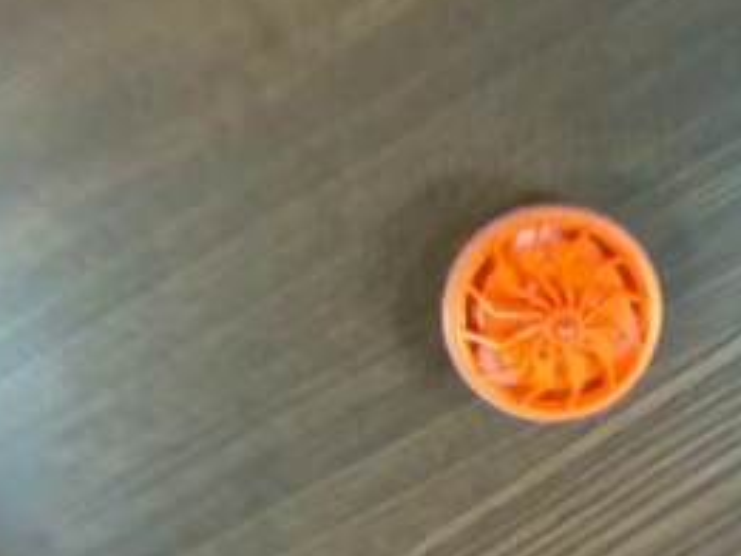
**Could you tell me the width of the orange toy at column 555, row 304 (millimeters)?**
approximately 51 millimeters

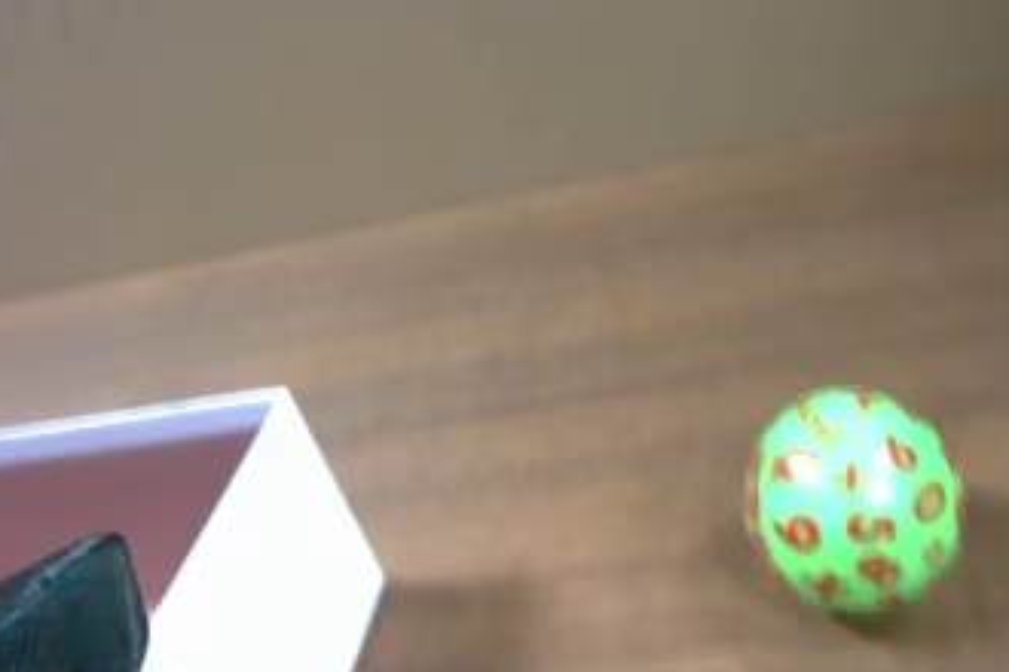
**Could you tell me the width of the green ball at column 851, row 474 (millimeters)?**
approximately 62 millimeters

